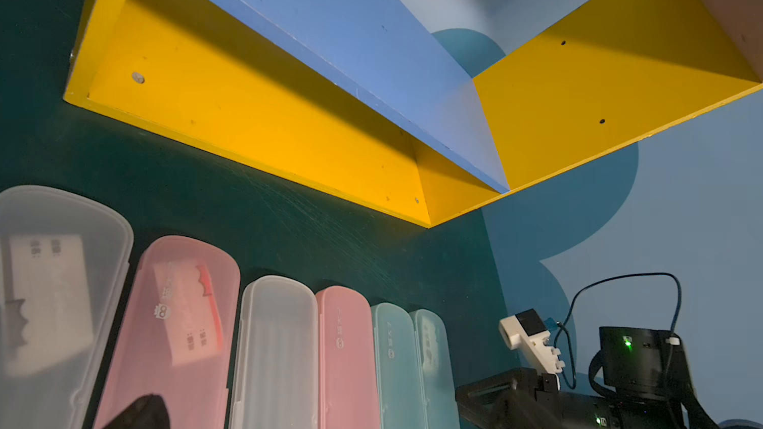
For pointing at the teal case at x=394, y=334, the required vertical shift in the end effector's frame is down.
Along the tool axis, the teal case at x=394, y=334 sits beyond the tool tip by 23 cm.
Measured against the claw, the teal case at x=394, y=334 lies right.
